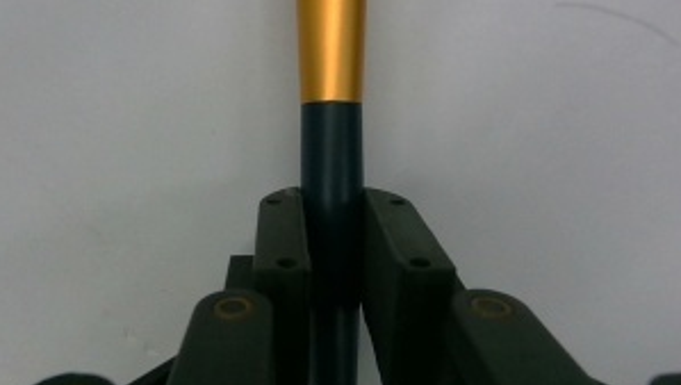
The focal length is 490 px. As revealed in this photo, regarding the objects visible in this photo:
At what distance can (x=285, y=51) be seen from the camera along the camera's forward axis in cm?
12.3

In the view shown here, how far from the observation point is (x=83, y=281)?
0.392 feet

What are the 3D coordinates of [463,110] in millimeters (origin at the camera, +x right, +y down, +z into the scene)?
(31, -21, 128)

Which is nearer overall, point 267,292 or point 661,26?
point 267,292

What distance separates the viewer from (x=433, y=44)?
127 mm

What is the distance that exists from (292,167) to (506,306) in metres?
0.067

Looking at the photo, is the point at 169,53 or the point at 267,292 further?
the point at 169,53

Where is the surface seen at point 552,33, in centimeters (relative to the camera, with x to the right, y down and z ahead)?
(5.3, -4.0, 13.0)

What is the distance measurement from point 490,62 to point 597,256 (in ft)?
0.187

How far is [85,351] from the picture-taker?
4.73 inches

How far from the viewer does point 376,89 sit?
126 millimetres

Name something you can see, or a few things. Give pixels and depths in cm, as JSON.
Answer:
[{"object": "handle", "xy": [333, 183], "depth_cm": 9.2}]

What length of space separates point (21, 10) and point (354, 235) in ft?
0.330

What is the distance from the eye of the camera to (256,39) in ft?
0.401

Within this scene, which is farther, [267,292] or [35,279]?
[35,279]

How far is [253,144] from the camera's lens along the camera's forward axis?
123 millimetres

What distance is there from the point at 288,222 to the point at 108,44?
0.072m

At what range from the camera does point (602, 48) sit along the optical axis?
5.17 inches
